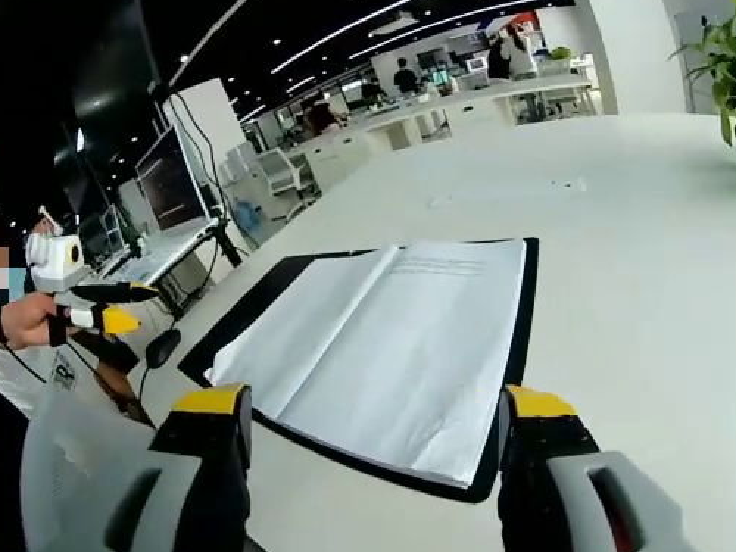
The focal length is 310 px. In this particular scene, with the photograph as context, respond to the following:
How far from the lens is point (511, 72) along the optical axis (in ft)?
11.025

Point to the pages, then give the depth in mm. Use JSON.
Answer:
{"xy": [387, 339], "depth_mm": 307}

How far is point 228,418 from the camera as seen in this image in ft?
0.369

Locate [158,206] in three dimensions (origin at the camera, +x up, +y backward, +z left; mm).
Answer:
(188, -725, 600)

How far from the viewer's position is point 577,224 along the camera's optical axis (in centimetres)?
34.2

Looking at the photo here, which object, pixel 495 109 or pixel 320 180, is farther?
pixel 320 180

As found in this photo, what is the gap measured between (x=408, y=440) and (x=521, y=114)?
4.470m

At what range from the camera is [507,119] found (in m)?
2.329

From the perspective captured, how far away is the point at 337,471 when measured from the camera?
210 mm

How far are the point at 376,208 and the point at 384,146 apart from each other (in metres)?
2.428

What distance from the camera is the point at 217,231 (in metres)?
0.646

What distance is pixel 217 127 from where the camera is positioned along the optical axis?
3909 millimetres

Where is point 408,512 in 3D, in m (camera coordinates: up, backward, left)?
(-0.161, -0.164, -0.027)

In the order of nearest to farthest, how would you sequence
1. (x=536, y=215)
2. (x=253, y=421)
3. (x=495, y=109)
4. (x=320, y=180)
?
1. (x=253, y=421)
2. (x=536, y=215)
3. (x=495, y=109)
4. (x=320, y=180)

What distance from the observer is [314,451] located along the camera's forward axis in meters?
0.234

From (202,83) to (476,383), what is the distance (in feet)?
17.849

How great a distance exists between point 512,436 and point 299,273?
482 millimetres

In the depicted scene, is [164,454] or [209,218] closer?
[164,454]
